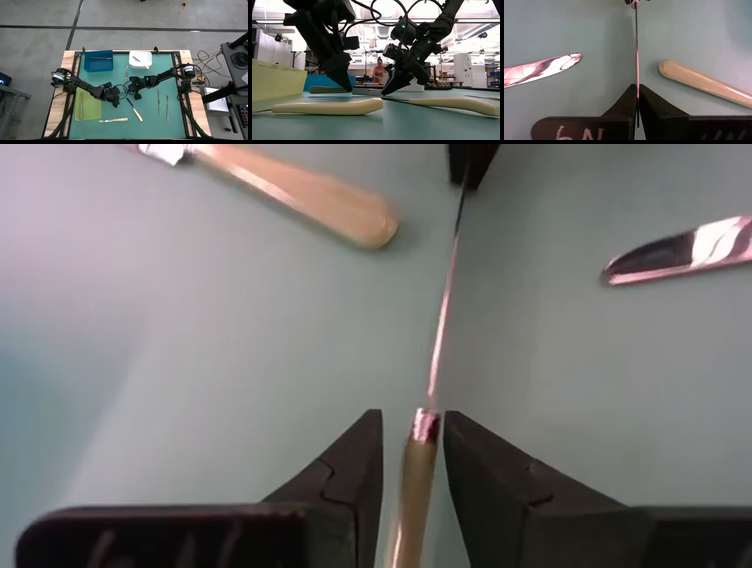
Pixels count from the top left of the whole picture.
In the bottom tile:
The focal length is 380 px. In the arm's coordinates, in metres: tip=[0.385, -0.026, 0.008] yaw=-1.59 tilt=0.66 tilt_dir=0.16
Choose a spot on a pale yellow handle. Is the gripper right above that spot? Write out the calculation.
Pale yellow handle: pixel (414, 468)
Spot straight below the gripper: (415, 428)
Gap right in the picture ≈ -0.001 m
Gap up in the picture ≈ -0.012 m
Picture right, in the arm's axes = (cos(yaw), sin(yaw)) = (cos(-1.59), sin(-1.59)) = (-0.019, -1.000)
Picture up, in the arm's axes = (-sin(yaw), cos(yaw)) = (1.000, -0.019)
Move = gap right × picture right + gap up × picture up = -0.001 × (-0.019, -1.000) + (-0.012) × (1.000, -0.019) = (-0.012, 0.001) m
New position = tip + move = (0.385, -0.026) + (-0.012, 0.001) = (0.373, -0.025) m
Distance to move = √((-0.012)² + 0.001²) = 0.012 m
Lined up (within 0.02 m)? 0.012 < 0.02, so yes
